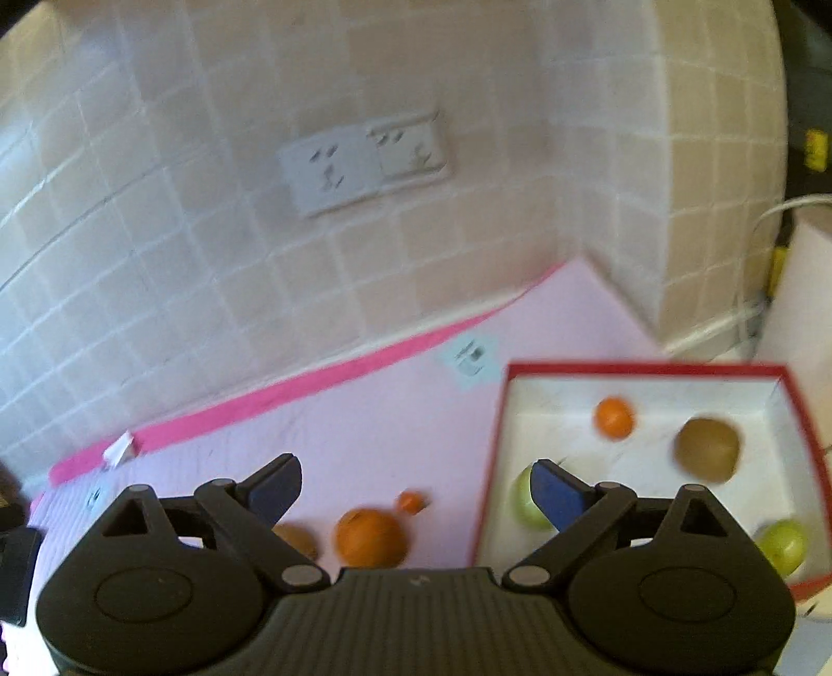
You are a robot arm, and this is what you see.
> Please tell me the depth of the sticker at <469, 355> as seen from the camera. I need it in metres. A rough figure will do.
Approximately 0.46m.
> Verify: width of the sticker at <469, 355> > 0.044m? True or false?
True.
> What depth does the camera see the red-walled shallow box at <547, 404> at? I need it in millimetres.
Approximately 382mm.
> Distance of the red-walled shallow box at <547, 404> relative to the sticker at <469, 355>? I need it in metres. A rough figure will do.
Approximately 0.12m.
